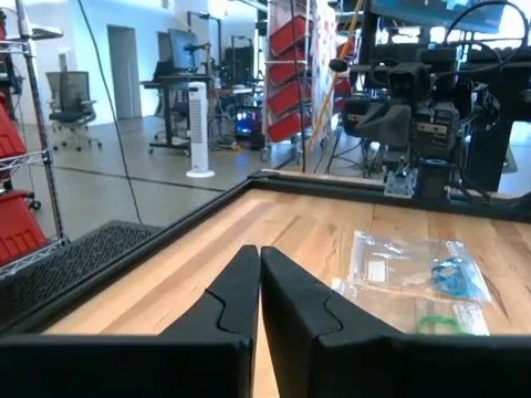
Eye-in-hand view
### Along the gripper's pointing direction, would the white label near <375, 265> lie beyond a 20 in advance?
No.

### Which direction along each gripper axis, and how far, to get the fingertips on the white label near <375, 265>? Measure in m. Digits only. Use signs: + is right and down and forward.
[+0.189, +0.191, +0.330]

